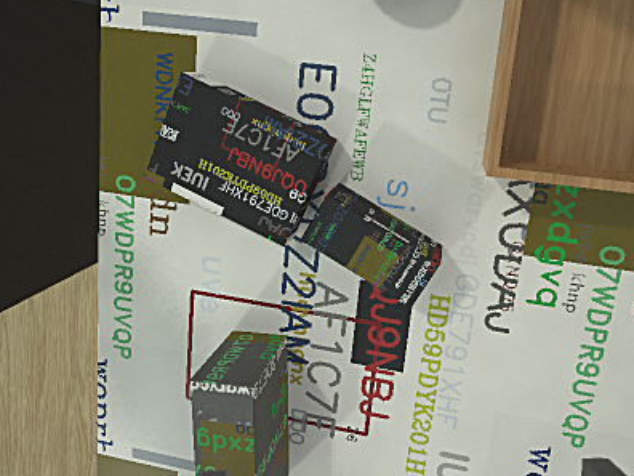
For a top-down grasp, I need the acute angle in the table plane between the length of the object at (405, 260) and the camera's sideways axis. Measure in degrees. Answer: 29
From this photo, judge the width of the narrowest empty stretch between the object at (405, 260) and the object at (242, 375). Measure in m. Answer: 0.064
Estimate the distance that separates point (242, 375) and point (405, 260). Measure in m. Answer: 0.096
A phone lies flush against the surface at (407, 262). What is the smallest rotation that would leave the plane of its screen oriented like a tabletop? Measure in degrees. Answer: 0
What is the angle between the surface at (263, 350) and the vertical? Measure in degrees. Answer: 0
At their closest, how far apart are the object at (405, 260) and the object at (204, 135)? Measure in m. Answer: 0.007
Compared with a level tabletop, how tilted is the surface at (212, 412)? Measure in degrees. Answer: 0
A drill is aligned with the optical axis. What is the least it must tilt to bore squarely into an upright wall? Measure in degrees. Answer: 69
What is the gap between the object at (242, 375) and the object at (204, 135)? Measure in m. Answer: 0.057
